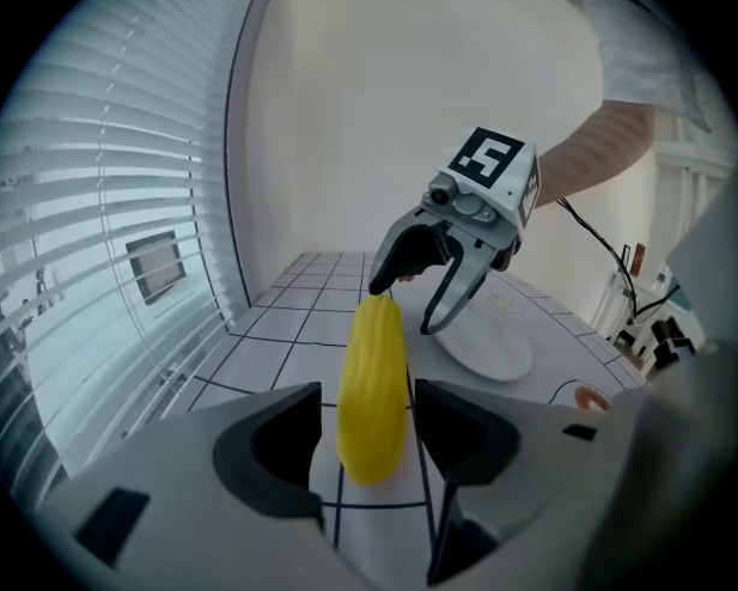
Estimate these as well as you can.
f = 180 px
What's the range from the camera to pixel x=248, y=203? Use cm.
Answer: 22.8 cm
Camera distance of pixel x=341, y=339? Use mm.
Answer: 198 mm
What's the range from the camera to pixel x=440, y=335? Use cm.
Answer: 19.5 cm
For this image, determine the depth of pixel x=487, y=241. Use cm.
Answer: 13.6 cm
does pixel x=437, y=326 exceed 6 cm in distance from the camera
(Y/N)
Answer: Y
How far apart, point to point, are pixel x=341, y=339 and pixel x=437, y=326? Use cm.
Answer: 10.5 cm
